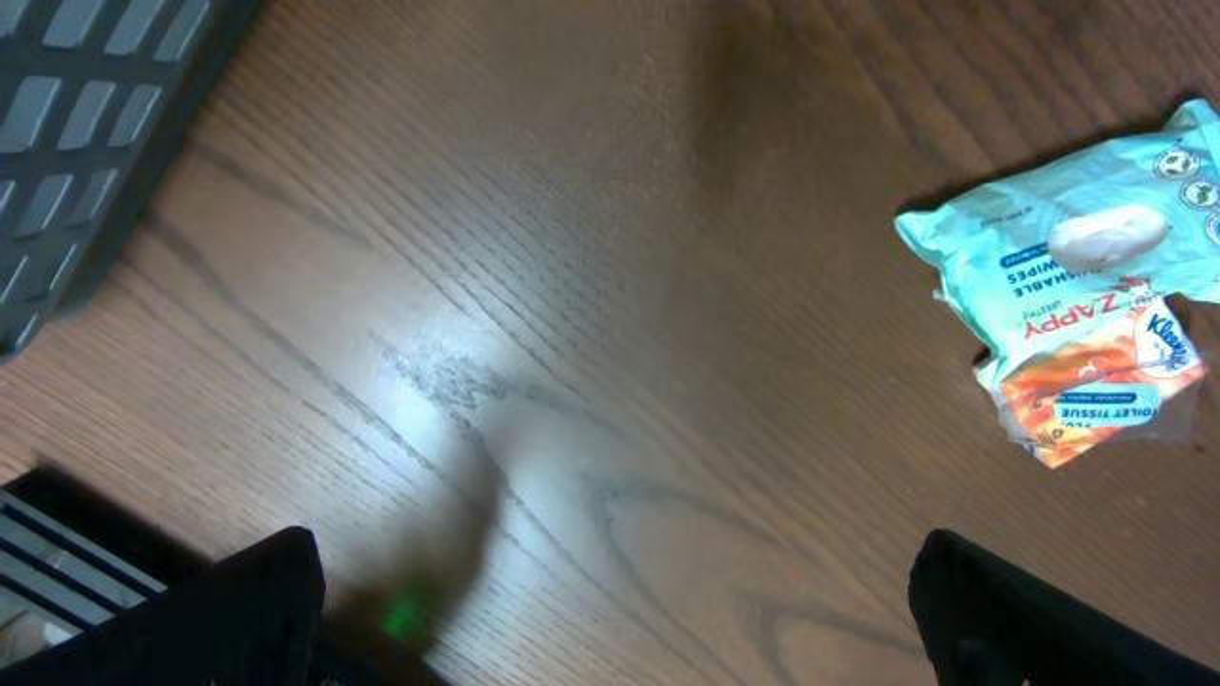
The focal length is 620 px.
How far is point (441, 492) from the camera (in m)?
0.318
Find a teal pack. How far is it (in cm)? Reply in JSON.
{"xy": [1032, 305], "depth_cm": 24.2}
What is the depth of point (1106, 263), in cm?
23.9
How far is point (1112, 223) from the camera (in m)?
0.241
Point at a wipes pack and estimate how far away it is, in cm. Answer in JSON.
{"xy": [1077, 239], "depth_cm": 24.2}
